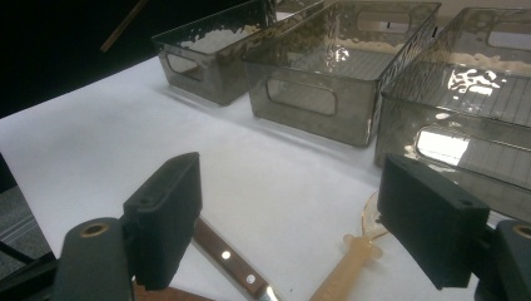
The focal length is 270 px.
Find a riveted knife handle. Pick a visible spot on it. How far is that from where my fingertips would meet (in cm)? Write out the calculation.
Where the fingertips would meet: pixel (286, 171), depth ≈ 11.2 cm
Riveted knife handle: pixel (222, 253), depth ≈ 20.5 cm
Forward = object depth − fingertip depth = 20.5 − 11.2 = 9.3 cm
Right of the fingertips ≈ -4.1 cm
Down from the fingertips ≈ 6.9 cm
Straight-line distance = √(forward² + right² + down²) = √(9.3² + (-4.1)² + 6.9²) = 12.3 cm
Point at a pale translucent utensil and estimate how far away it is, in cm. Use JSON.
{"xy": [360, 255], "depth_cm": 18.7}
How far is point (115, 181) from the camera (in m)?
0.294
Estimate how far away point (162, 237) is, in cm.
6.6
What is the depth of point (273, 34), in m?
0.396
